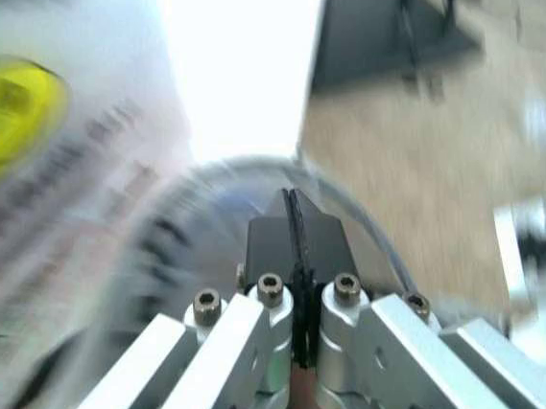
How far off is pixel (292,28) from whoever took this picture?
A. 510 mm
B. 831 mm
A.
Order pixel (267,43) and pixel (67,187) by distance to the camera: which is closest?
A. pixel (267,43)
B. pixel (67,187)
B.
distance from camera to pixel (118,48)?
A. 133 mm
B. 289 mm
B.
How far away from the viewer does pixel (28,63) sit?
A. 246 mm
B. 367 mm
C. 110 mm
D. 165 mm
A.
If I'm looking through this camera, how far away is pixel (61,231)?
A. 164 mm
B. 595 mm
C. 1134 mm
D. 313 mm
D.
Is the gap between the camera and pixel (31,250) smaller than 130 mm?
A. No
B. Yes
A.
